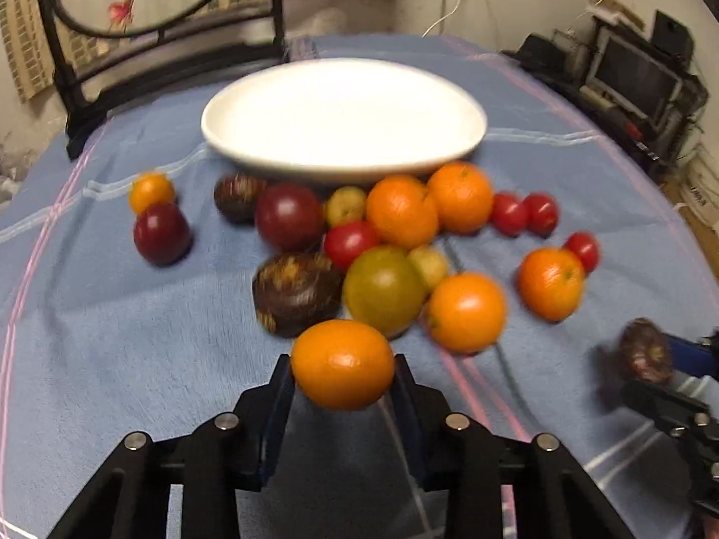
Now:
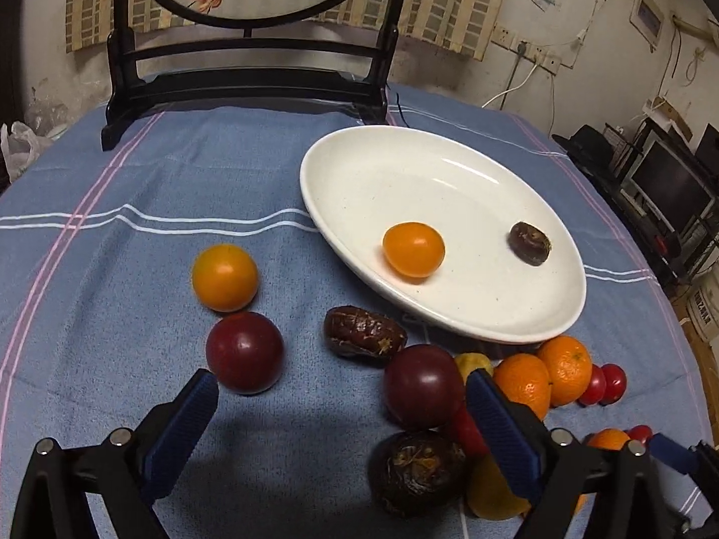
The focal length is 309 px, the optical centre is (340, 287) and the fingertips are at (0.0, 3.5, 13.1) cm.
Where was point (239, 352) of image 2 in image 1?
[150, 231]
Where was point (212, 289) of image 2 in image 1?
[139, 202]
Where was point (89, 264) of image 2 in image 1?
[67, 228]
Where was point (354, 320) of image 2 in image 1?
[230, 184]
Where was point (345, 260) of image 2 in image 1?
[238, 160]
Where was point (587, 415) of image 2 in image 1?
[520, 247]
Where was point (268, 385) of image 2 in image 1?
[179, 252]
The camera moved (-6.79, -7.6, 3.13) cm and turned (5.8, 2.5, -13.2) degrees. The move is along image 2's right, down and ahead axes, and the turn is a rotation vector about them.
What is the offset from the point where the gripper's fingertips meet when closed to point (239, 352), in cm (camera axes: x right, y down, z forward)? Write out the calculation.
Same point in image 1: (150, 231)
Lens distortion: too large to triangulate
Depth: about 12.6 cm
Right of the camera: about -4.4 cm
Down from the camera: about 2.8 cm
Offset = (right, down, depth) - fingertips = (-4.4, 2.8, 12.6) - (0.0, 3.5, 13.1) = (-4.4, -0.7, -0.5) cm
Would the fingertips close on that exact spot? maybe
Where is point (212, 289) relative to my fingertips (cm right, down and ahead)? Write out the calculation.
Same point in image 1: (139, 202)
Lens distortion: too large to triangulate
Depth: about 15.0 cm
Right of the camera: about -6.6 cm
Down from the camera: about 0.1 cm
Offset = (right, down, depth) - fingertips = (-6.6, 0.1, 15.0) - (0.0, 3.5, 13.1) = (-6.6, -3.4, 1.9) cm
Would the fingertips close on that exact spot? no
